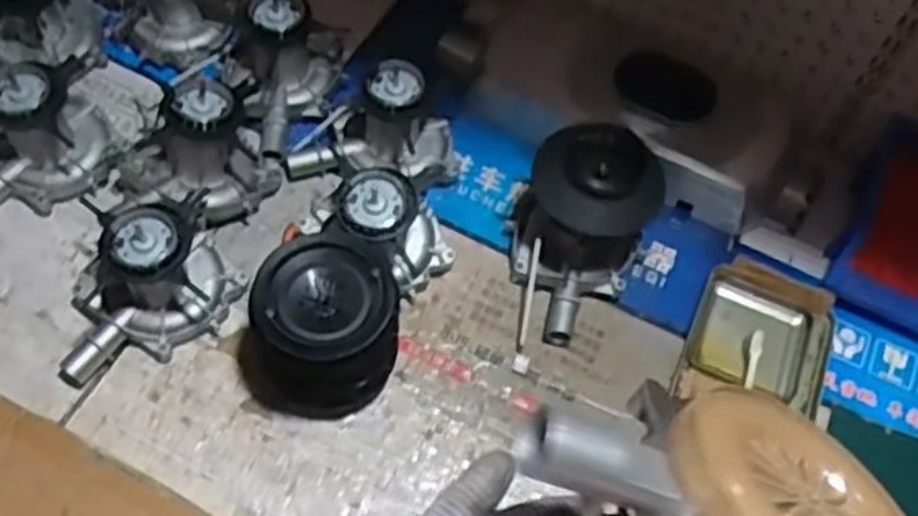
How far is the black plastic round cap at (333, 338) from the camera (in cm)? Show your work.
Endpoints: (323, 234), (323, 418)
Physical size ≈ 14.3 cm
Apparent size = 418 - 234 = 184 px
Focal length ≈ 850 px
Distance = focal length · physical size / apparent size = 850 · 14.3 / 184 = 66.1 cm
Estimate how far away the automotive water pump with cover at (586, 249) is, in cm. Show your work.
Endpoints: (635, 134), (516, 350)
Physical size ≈ 20.5 cm
Apparent size = √((635 - 516)² + (350 - 134)²) = 247 px
Distance = focal length · physical size / apparent size = 850 · 20.5 / 247 = 70.5 cm
